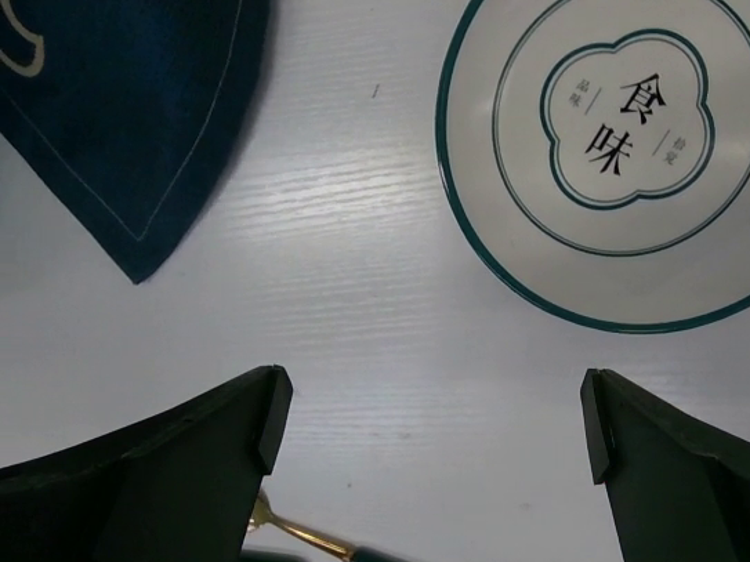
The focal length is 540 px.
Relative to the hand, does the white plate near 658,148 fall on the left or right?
right

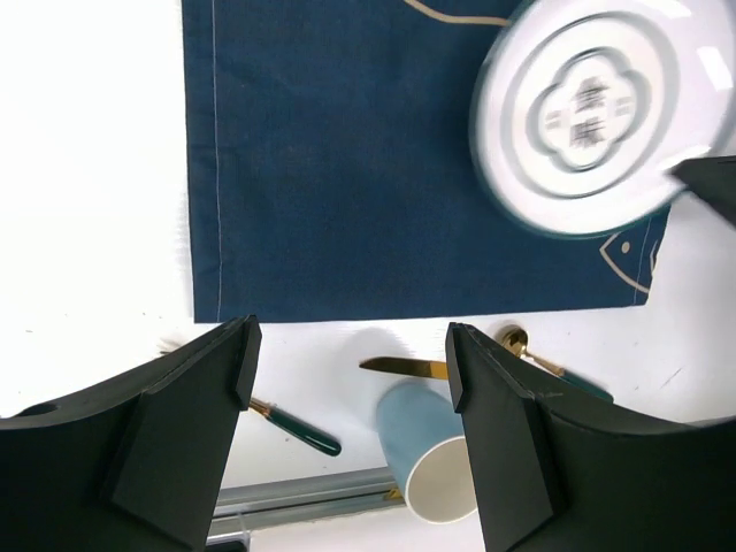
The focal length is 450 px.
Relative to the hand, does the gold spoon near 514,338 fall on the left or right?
right

